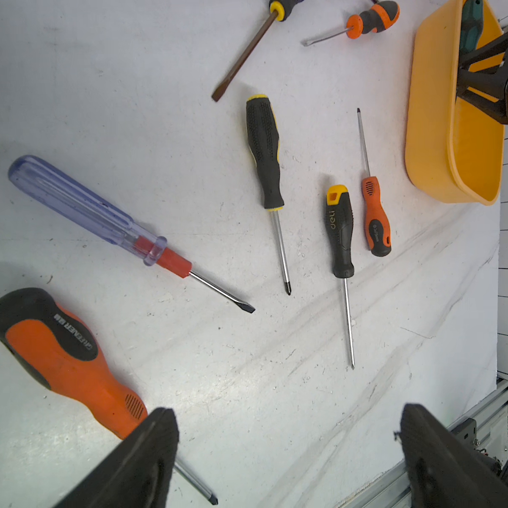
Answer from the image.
Considering only the image's vertical axis, to reach the orange screwdriver at (45, 335), which way does the slim orange-and-black screwdriver at (378, 228) need to move?
Options: down | up
-> down
Is the gripper to the left or right of the slim orange-and-black screwdriver at (378, 228) in the image?
Options: right | left
-> left
Which way must the orange screwdriver at (45, 335) move to reach the slim orange-and-black screwdriver at (378, 228), left or right?
Options: right | left
-> right
Along the gripper's pointing axis, does a displacement of 9 centimetres leave the fingertips short of the plane level with the orange screwdriver at (45, 335)?
Options: Yes | No
-> No
depth check: moving the slim orange-and-black screwdriver at (378, 228) to the orange screwdriver at (45, 335), does it go closer to the camera or farther from it?
Options: farther | closer
-> closer
